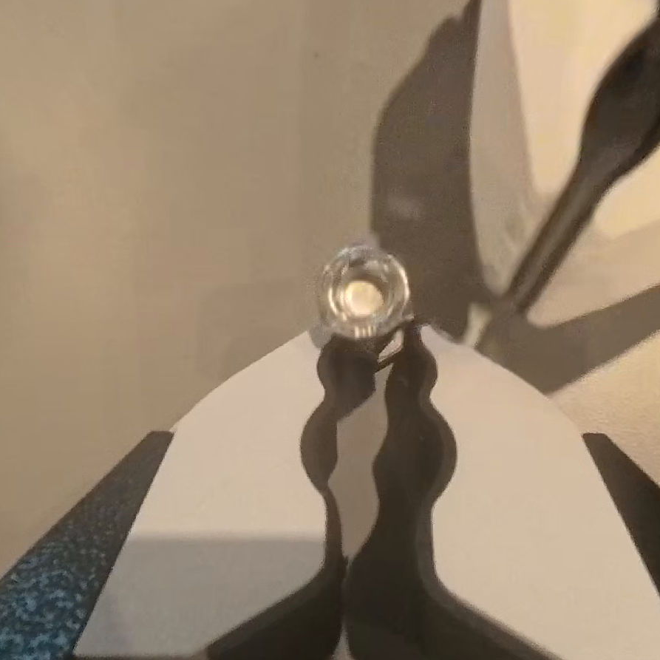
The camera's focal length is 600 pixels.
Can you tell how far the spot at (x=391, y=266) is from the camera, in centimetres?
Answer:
11.0 cm
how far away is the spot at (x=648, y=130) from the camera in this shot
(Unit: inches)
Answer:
5.9 in
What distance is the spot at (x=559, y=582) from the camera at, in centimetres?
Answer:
6.7 cm
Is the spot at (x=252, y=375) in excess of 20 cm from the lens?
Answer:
No
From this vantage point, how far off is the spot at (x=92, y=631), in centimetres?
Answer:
6.6 cm
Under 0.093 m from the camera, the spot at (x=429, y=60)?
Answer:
No
